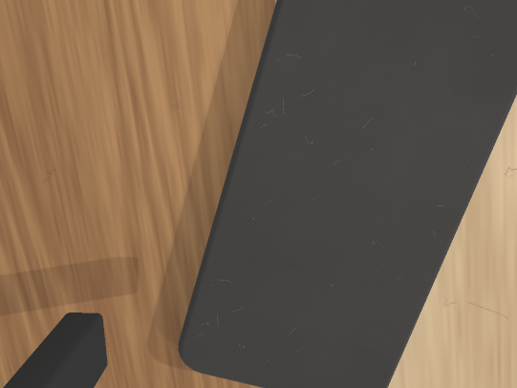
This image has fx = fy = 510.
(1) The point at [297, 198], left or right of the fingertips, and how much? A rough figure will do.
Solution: Left 14 millimetres
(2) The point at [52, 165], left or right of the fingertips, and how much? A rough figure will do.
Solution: Left 92 millimetres
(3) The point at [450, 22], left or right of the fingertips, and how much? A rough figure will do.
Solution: Right 30 millimetres
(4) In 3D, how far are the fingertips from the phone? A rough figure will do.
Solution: 65 millimetres
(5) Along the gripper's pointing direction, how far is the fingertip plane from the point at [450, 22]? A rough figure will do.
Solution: 60 millimetres
